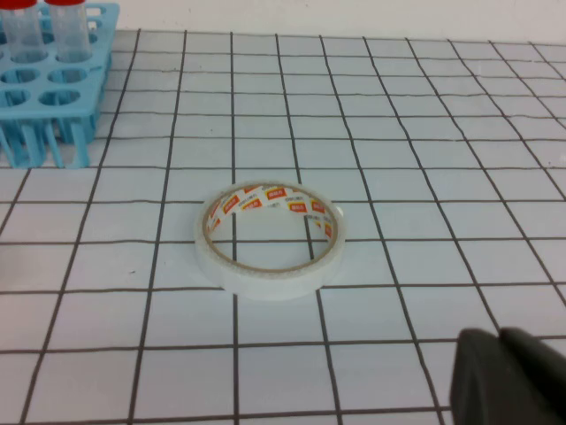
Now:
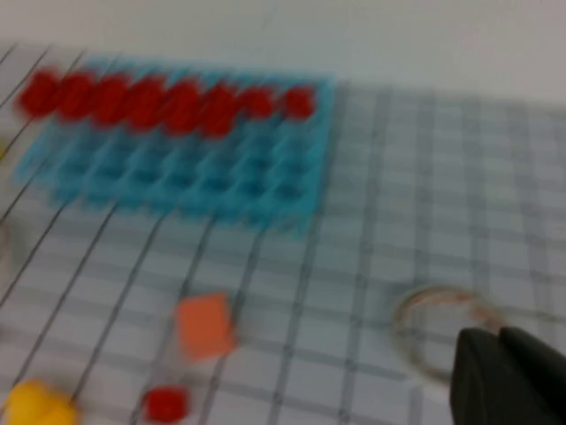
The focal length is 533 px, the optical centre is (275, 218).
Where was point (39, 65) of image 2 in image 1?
out of view
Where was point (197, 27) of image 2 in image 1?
out of view
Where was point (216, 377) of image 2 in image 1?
out of view
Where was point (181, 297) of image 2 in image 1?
out of view
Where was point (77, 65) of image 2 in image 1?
out of view
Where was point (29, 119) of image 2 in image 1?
out of view
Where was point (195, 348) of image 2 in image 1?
out of view
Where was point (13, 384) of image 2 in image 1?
out of view
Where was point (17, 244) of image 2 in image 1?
out of view
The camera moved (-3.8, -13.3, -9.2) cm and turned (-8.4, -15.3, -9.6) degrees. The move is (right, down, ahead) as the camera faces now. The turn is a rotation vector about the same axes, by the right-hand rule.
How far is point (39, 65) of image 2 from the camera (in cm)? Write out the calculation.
Same point in image 1: out of view, so can't triangulate
Depth: about 65.5 cm
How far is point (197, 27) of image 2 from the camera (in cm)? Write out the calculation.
Same point in image 1: out of view, so can't triangulate
Depth: about 61.2 cm
